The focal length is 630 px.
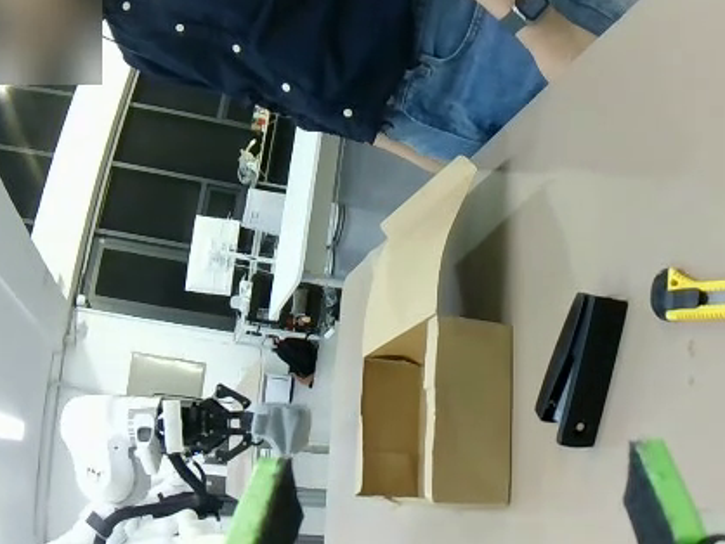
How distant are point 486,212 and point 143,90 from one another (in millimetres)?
6898

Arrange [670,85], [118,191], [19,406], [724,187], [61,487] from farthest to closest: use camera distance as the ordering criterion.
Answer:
[118,191] > [61,487] > [19,406] > [670,85] > [724,187]

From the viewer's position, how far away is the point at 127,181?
647.1 cm

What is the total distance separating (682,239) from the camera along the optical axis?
0.40 metres

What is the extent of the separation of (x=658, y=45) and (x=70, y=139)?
22.068 feet

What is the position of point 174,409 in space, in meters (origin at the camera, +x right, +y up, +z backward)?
(-0.275, -0.197, -0.867)

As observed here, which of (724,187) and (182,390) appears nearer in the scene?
(724,187)

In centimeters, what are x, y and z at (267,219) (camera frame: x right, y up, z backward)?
(-75.5, 41.9, -493.2)

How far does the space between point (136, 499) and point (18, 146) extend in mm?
5940

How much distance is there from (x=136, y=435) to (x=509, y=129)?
0.70m

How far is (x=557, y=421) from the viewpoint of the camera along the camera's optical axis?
483 millimetres

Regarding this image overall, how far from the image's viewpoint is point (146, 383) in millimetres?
5901

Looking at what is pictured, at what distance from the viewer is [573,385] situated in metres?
0.45

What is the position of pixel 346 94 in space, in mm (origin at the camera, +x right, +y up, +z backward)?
(-26, 245, -841)

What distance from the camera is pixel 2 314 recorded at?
153.38 inches

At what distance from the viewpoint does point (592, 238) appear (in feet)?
1.68

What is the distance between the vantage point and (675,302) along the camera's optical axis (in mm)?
386

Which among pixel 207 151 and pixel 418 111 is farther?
pixel 207 151

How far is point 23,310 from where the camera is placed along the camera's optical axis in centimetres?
437.9

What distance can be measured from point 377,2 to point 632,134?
419 mm

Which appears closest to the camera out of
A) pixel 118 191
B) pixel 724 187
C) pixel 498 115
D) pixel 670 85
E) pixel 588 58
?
pixel 724 187

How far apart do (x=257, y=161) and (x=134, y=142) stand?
1625 millimetres

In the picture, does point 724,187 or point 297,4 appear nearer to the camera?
point 724,187
